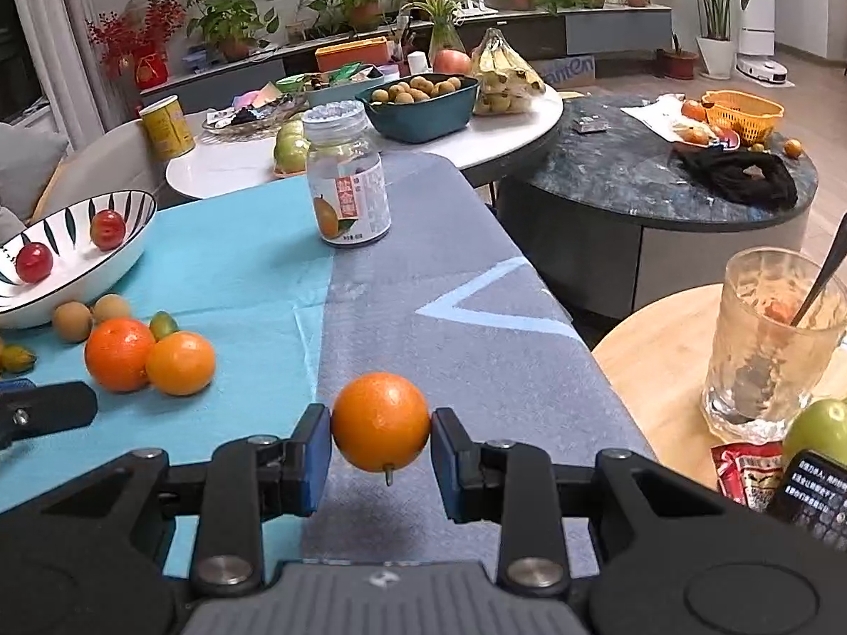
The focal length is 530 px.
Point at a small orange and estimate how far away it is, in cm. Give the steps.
Pixel: (382, 422)
Edge pixels: (344, 386), (416, 458)
Size in the image = √((416 - 344)² + (458 - 386)²) = 102 px
Physical size ≈ 2.8 cm
Depth = focal length × physical size / size in the image = 530 × 2.8 / 102 = 14.5 cm
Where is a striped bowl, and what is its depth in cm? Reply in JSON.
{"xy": [19, 309], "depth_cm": 27.9}
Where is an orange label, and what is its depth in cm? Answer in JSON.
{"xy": [346, 183], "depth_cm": 31.5}
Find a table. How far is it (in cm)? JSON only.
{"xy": [445, 316], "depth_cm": 26.5}
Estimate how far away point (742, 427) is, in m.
0.27
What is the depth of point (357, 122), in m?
0.30
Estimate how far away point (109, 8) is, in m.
2.11
